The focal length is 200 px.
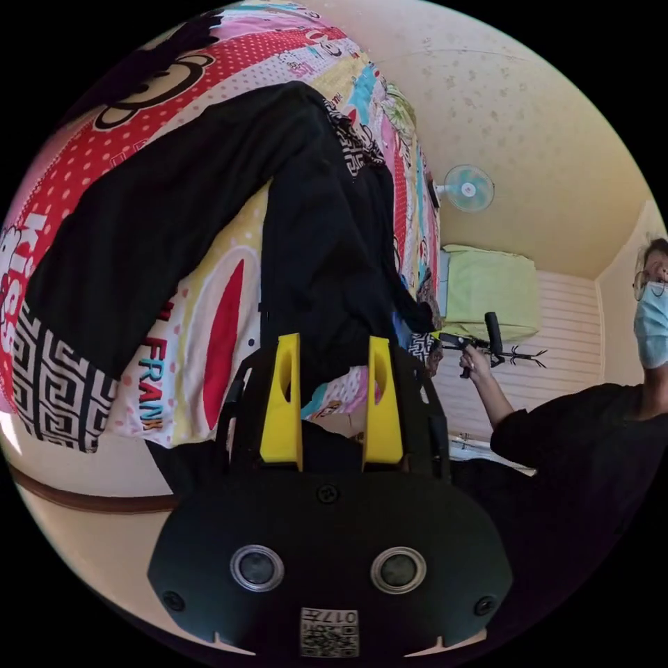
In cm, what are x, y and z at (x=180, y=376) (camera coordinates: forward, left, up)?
(11.6, 11.5, -2.6)

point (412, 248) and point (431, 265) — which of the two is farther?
point (431, 265)

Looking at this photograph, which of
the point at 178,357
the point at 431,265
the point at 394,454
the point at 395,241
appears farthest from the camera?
the point at 431,265

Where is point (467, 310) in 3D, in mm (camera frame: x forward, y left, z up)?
(1530, -1166, 273)

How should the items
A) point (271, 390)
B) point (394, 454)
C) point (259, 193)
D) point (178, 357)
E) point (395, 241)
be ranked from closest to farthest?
point (394, 454)
point (271, 390)
point (178, 357)
point (259, 193)
point (395, 241)

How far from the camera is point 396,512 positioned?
4.1 centimetres

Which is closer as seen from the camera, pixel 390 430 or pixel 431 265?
pixel 390 430

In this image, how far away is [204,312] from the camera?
0.422ft

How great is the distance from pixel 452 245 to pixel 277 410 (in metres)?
2.149

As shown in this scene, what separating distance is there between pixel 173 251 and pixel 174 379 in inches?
3.50

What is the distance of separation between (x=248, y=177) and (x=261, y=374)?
0.536 feet

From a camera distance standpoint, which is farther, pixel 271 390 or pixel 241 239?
pixel 241 239

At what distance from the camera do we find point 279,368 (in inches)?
3.73

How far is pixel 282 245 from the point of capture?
17.6 cm

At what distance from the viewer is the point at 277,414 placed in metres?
0.075

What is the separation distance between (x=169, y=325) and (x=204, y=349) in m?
0.033

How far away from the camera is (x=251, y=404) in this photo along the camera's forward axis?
78mm

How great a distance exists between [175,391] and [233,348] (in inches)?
2.36

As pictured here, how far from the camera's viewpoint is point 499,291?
55.24 inches

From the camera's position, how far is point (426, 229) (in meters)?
0.776

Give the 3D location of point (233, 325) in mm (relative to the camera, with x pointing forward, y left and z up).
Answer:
(152, 87, 13)

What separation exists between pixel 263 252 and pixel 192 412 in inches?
6.00

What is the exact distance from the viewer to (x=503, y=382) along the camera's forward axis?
150.2cm
